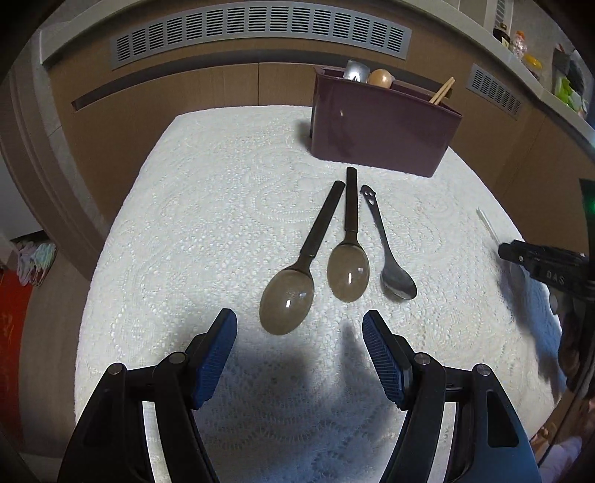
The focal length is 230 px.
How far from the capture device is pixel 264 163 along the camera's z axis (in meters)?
0.244

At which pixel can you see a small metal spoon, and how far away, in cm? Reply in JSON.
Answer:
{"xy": [390, 256], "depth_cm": 18.0}

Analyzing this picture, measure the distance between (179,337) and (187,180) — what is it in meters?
0.166

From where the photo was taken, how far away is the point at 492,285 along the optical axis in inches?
6.76

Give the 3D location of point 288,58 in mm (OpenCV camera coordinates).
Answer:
(-19, -356, 311)

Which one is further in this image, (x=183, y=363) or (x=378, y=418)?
(x=378, y=418)

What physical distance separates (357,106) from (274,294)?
0.664 feet

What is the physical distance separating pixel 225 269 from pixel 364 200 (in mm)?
149

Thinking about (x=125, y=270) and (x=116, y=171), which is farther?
(x=116, y=171)

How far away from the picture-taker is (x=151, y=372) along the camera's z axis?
0.212 ft

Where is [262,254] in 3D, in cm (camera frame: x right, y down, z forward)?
(-2.7, 0.2, 17.1)

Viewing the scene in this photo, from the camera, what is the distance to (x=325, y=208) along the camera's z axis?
20.3cm

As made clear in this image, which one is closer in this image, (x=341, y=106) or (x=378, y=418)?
(x=378, y=418)

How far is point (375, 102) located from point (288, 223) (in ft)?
0.525

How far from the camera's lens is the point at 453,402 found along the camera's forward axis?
4.21 inches

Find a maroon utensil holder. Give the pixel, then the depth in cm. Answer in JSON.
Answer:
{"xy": [383, 130], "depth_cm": 22.1}

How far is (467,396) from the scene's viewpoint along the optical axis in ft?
0.171

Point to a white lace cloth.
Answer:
[208,207]

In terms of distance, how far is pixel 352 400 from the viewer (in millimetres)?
113

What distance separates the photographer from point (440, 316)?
0.150 metres
